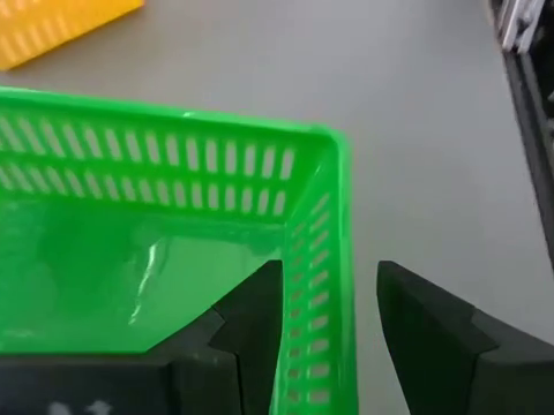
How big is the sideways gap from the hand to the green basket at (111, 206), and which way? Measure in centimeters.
Close to 9.1 centimeters to the left.
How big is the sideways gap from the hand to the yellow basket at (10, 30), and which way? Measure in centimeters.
Close to 14.5 centimeters to the left.
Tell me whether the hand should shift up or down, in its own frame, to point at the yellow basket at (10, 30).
Move up.
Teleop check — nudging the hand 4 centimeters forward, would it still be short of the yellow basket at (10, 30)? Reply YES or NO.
YES
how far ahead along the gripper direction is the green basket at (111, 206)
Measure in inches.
Around 2.2 inches to go.
